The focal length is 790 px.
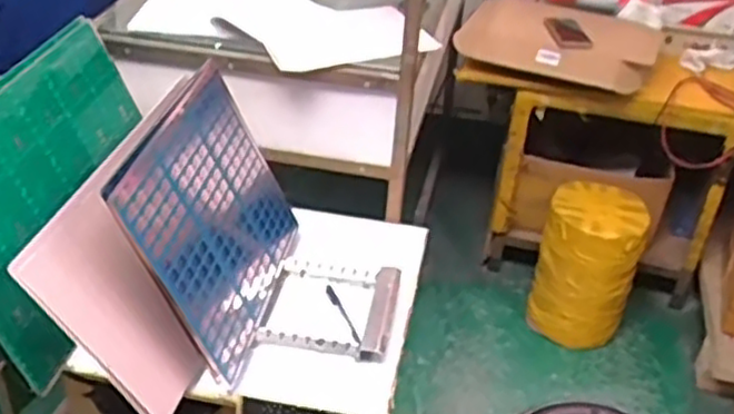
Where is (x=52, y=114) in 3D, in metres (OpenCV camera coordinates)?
(-0.458, -0.135, 1.146)

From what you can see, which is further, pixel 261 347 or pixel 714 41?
pixel 714 41

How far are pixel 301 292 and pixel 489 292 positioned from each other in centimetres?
83.4

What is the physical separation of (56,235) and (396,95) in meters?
0.572

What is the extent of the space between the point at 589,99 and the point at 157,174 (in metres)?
1.073

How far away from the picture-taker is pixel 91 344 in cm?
94.9

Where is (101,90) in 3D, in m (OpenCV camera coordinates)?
(-0.427, -0.187, 1.263)

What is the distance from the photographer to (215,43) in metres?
1.292

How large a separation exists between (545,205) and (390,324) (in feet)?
2.672

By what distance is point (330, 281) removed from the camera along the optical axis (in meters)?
1.253

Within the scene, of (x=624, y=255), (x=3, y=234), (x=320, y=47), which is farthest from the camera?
(x=624, y=255)

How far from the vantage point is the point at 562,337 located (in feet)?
6.099

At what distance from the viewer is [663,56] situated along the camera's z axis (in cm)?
187.3

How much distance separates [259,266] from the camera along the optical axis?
119.8 cm

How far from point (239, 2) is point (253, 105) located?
21.1cm

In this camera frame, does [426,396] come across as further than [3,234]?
Yes

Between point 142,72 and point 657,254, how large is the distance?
134.9 centimetres

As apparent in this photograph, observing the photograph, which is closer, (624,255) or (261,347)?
(261,347)

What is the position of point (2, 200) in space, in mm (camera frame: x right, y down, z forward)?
(-471, -8, 1015)

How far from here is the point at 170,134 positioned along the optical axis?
3.419 feet

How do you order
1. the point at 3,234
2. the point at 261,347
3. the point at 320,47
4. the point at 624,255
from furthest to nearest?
the point at 624,255
the point at 320,47
the point at 261,347
the point at 3,234

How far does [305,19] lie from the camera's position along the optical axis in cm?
136.2

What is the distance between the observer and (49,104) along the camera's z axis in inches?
44.93
